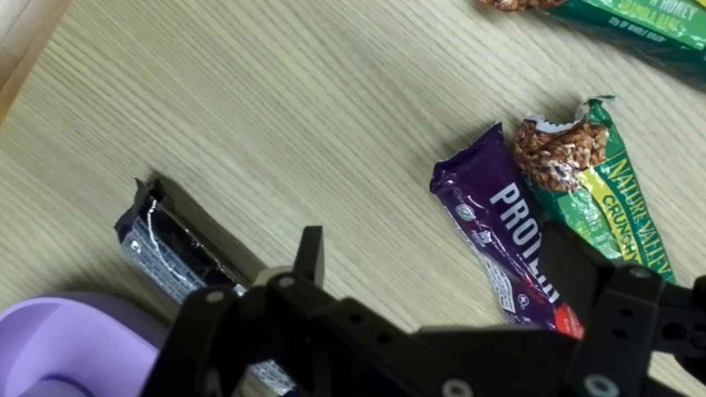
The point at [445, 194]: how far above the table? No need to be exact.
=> About 27 mm.
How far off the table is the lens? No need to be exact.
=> About 211 mm.
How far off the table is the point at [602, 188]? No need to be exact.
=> About 26 mm.
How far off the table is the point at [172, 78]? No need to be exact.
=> About 0 mm.
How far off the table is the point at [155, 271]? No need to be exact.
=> About 19 mm.
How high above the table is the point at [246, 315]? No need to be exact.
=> About 121 mm.
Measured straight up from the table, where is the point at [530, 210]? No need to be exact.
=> About 20 mm.
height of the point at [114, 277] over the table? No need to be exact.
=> About 0 mm.
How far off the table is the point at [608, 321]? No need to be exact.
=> About 129 mm.
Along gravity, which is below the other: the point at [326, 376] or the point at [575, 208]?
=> The point at [575, 208].
